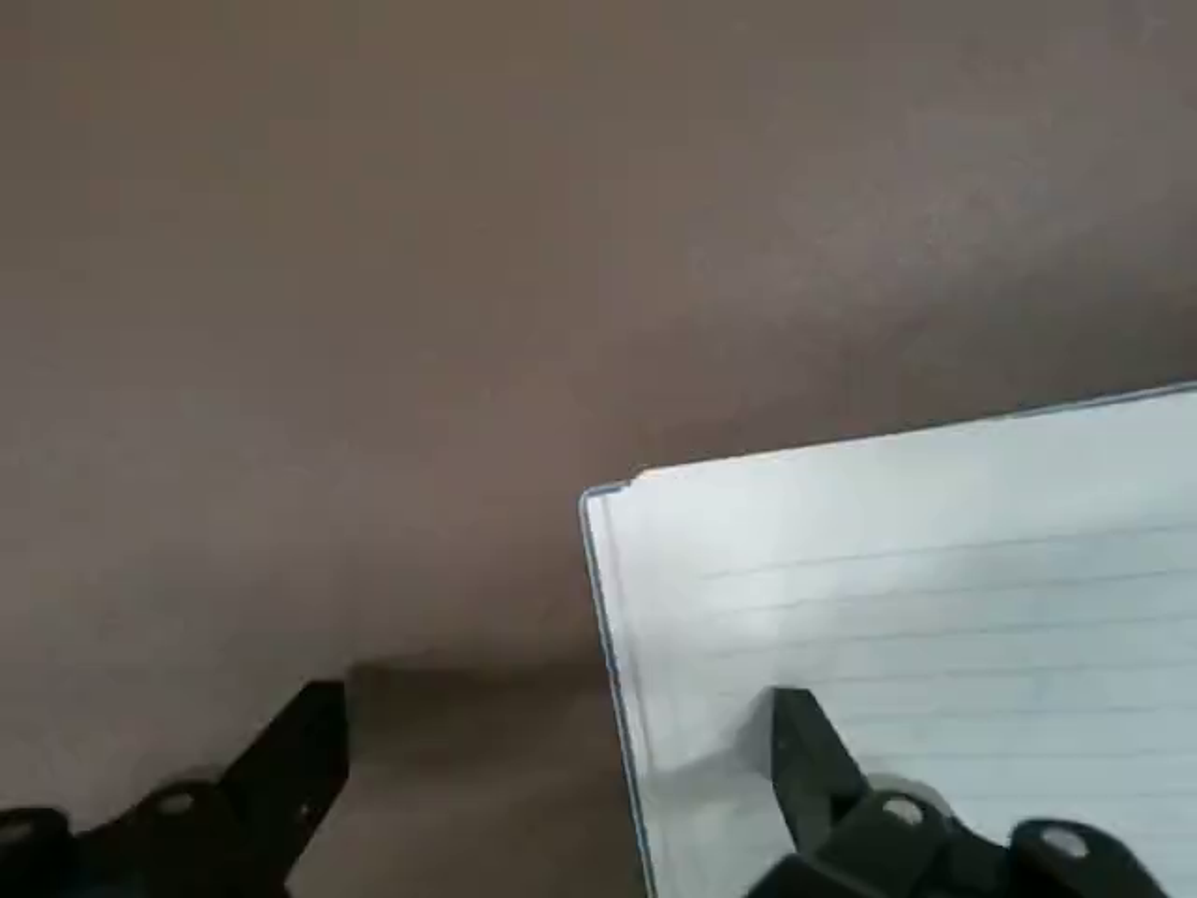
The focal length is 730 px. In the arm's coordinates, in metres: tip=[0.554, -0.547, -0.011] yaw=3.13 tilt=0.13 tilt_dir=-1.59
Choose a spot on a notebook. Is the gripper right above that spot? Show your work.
Notebook: pixel (975, 588)
Going straight down, the gripper lands at: (563, 694)
Gap right in the picture ≈ 0.081 m
Gap up in the picture ≈ 0.026 m
Picture right, in the arm's axes = (cos(yaw), sin(yaw)) = (cos(3.13), sin(3.13)) = (-1.000, 0.012)
Picture up, in the arm's axes = (-sin(yaw), cos(yaw)) = (-0.012, -1.000)
Move = gap right × picture right + gap up × picture up = 0.081 × (-1.000, 0.012) + 0.026 × (-0.012, -1.000) = (-0.081, -0.025) m
Goal = tip + move = (0.554, -0.547) + (-0.081, -0.025) = (0.473, -0.572) m
Length of the move = √((-0.081)² + (-0.025)²) = 0.085 m
Lined up (within 0.02 m)? 0.085 ≥ 0.02, so no
